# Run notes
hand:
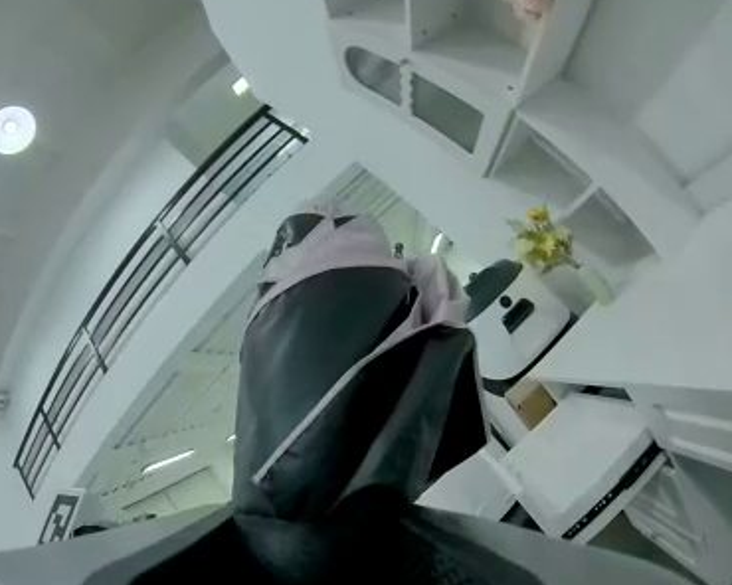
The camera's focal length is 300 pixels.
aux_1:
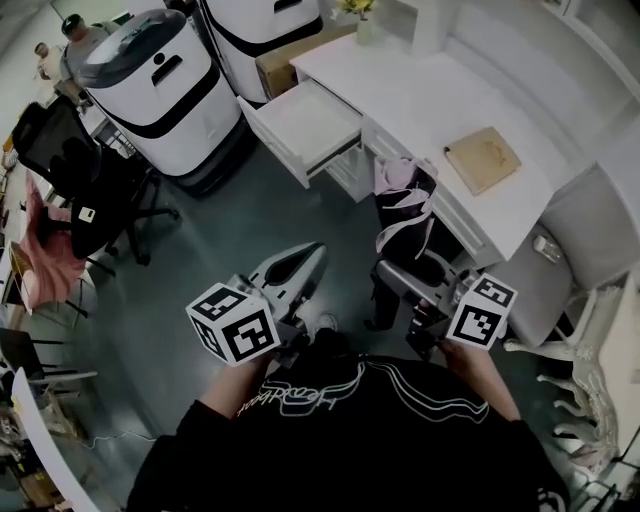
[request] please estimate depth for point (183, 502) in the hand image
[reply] Its depth is about 418 cm.
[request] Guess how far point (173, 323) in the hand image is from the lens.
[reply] Its depth is about 229 cm.
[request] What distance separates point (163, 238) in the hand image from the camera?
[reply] That's 267 cm.
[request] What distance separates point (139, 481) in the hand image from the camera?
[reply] Roughly 339 cm.
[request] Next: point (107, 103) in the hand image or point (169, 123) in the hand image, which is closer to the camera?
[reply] It's point (107, 103) in the hand image.
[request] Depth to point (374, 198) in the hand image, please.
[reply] 371 cm from the camera.
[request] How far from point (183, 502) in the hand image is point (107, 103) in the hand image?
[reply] approx 673 cm
